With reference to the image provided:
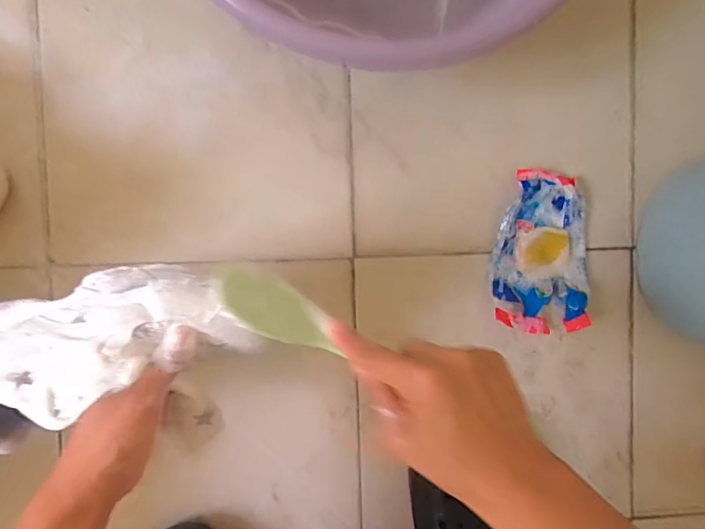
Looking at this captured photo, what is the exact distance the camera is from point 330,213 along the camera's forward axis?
48.0 cm

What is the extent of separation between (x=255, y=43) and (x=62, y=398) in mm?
358

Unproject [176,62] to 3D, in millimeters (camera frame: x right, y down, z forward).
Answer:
(-173, -199, 458)

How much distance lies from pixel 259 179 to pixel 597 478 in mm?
486

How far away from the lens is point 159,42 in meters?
0.456

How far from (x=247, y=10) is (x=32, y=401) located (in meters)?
0.309

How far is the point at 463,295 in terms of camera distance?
1.581ft

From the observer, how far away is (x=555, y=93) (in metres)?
0.483

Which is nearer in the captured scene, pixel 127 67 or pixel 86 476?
pixel 86 476

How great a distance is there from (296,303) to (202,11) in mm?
324

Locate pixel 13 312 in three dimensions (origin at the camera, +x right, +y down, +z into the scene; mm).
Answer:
(-243, 34, 333)

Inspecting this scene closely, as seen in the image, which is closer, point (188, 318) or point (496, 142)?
point (188, 318)

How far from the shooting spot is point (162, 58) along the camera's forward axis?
45.7cm

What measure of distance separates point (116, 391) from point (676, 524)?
2.529 ft

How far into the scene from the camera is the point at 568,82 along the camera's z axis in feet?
1.587

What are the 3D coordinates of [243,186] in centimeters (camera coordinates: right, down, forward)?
(-10.9, -7.8, 46.7)

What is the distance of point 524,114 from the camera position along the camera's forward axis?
0.483 meters

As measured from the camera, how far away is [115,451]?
27.7 centimetres

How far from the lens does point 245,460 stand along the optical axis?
48.7 centimetres

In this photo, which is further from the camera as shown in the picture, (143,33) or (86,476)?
(143,33)

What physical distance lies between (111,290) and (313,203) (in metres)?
0.219
